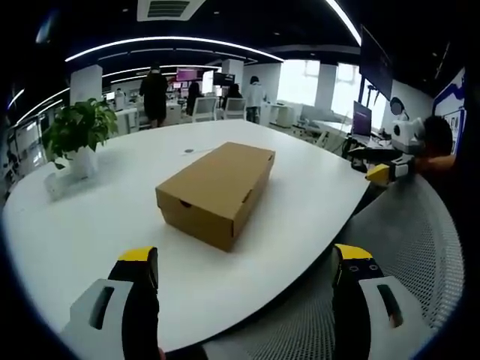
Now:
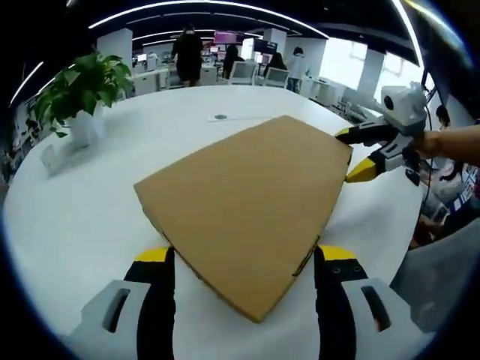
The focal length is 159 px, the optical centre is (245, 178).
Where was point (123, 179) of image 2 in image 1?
[125, 196]
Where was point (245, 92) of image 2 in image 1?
[208, 128]
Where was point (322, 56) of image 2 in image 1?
[279, 80]
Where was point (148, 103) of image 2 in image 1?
[128, 142]
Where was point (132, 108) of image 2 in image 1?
[115, 147]
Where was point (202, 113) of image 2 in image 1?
[174, 149]
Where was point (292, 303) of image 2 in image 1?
[247, 249]
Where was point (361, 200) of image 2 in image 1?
[297, 189]
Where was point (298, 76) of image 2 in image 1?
[257, 104]
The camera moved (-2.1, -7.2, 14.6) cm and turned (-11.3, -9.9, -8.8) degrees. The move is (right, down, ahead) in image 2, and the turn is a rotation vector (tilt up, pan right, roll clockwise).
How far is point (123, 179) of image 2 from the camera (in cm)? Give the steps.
In image 1: (125, 196)
Lens distortion: too large to triangulate
Depth by eye ≈ 24.6 cm
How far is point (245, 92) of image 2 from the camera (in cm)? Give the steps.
In image 1: (208, 128)
Lens distortion: too large to triangulate
Depth by eye ≈ 78.9 cm
